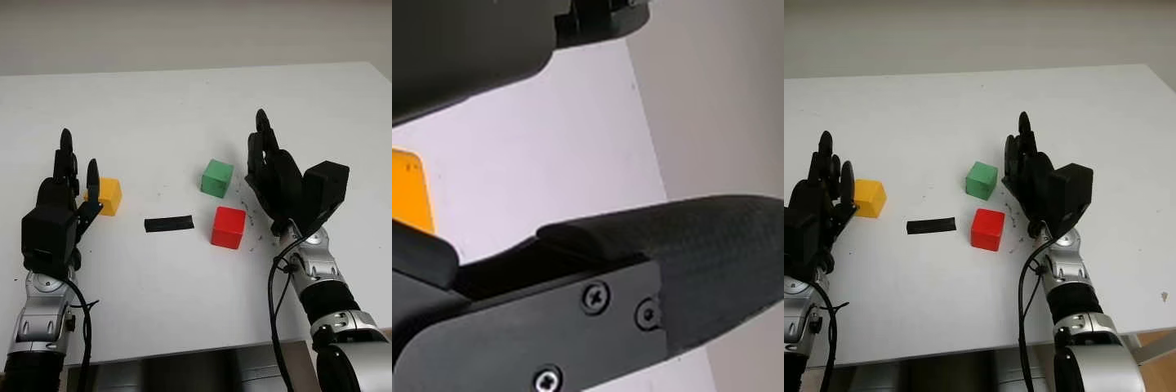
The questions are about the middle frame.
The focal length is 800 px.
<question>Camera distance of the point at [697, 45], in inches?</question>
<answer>Close to 28.2 in.</answer>
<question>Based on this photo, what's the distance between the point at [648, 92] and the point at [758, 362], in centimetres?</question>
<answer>My estimate is 25.7 cm.</answer>
